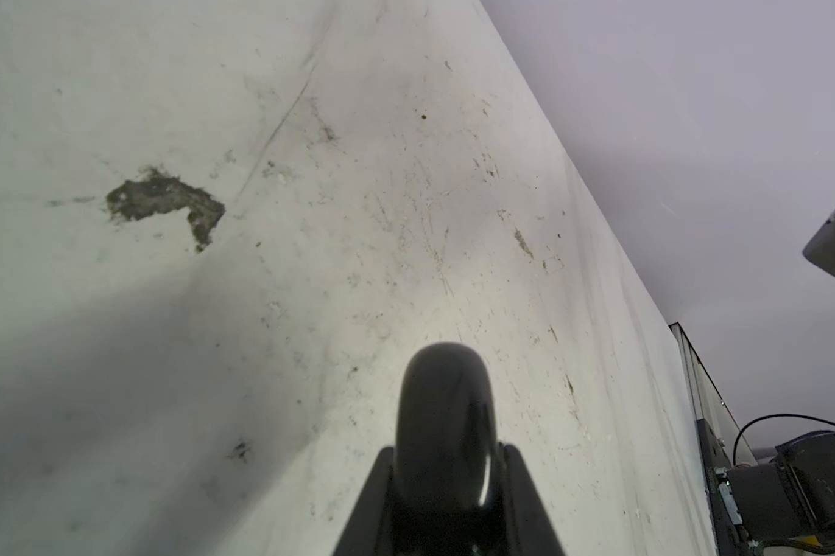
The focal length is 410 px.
Please estimate the fingertips' distance from the round black charging case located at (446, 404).
A. 5.6 centimetres B. 2.6 centimetres C. 3.8 centimetres
B.
how far forward must the claw go to be level with the small dark irregular scrap
A. 5.5 centimetres B. 2.9 centimetres C. 10.3 centimetres
A.
Vertically, in the tool's frame, how far is it from the tool tip's line to the small dark irregular scrap?
A. 3.9 centimetres down B. 3.9 centimetres up
B.
Which way is the small dark irregular scrap, left or right of the gripper jaws?
A. right B. left
B.
